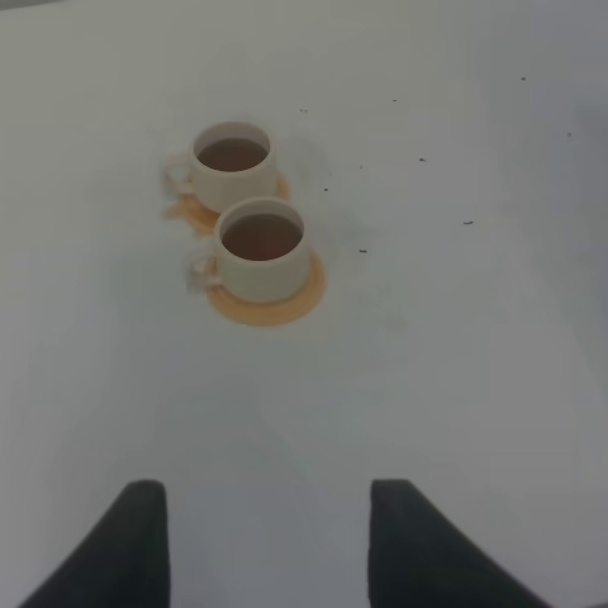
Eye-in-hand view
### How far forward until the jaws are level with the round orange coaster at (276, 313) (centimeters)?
23.3 cm.

